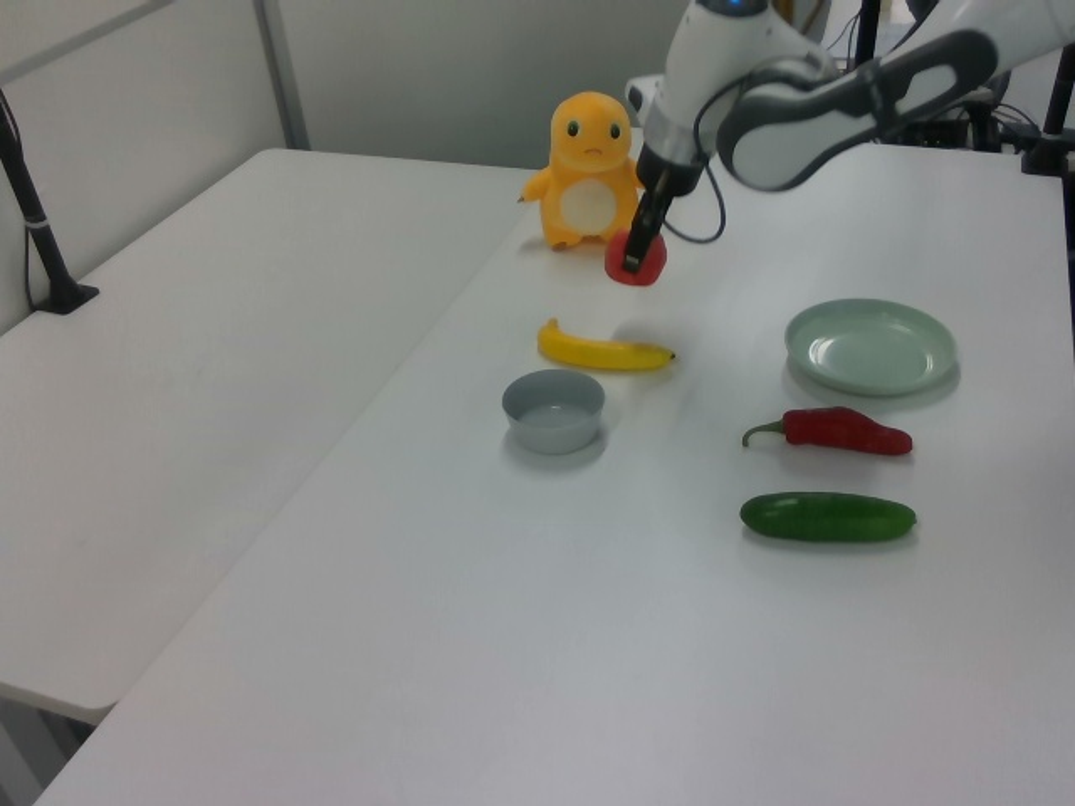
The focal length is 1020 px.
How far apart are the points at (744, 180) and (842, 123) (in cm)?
10.7
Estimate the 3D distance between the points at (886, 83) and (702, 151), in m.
0.237
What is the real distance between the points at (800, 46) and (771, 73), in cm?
4.7
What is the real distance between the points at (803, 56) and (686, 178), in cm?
18.7
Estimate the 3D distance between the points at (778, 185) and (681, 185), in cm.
17.3
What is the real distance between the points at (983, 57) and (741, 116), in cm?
21.3
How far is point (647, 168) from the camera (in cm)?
115.3
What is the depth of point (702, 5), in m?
1.003
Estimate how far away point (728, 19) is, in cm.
99.0
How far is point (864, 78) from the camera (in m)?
0.921
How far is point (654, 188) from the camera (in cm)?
116.3
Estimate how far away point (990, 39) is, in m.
0.883
